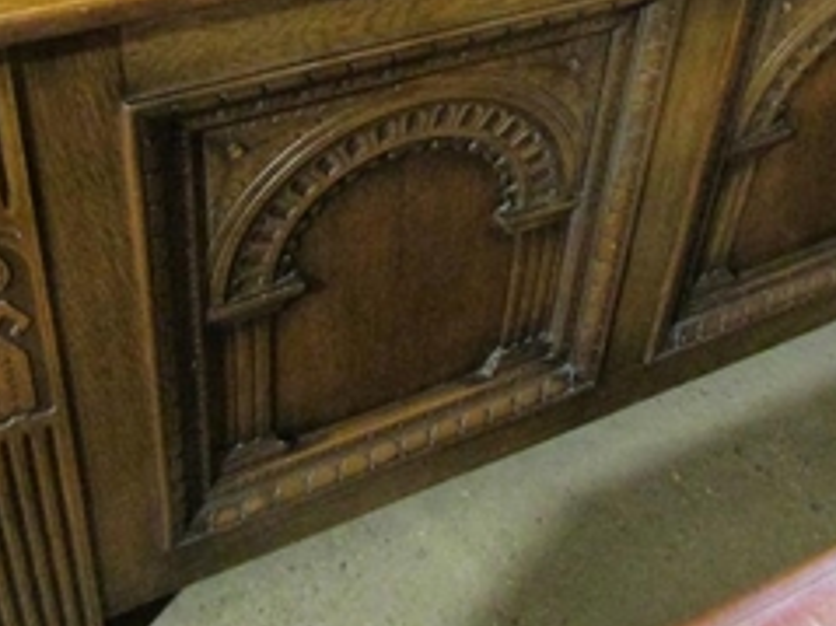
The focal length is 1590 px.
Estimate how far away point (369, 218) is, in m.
1.083
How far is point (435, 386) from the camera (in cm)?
124.7
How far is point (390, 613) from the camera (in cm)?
127.8
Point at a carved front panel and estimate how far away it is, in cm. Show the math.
Position in the image: (386, 253)
Edges: (169, 421), (673, 22)
Size in pixels = √((673 − 169)² + (421 − 22)²) = 643 px
True size ≈ 44.9 cm
Distance = focal length × true size ÷ size in pixels = 1590 × 44.9 ÷ 643 = 111.0 cm
